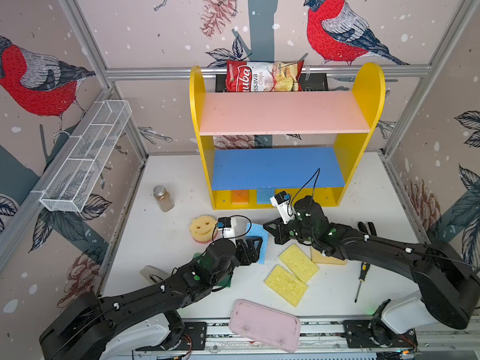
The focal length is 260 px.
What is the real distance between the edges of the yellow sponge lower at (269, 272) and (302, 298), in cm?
12.9
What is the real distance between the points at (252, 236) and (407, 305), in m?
0.440
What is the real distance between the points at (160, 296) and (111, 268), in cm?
46.6
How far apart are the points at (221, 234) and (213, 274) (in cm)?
12.7
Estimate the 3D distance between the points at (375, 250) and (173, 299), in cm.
44.0
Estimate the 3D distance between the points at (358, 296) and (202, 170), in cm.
64.9
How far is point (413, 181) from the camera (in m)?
1.090
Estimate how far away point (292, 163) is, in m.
1.001
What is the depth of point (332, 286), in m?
0.839
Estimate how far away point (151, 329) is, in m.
0.585
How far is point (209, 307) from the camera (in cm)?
80.6
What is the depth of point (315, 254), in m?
0.907
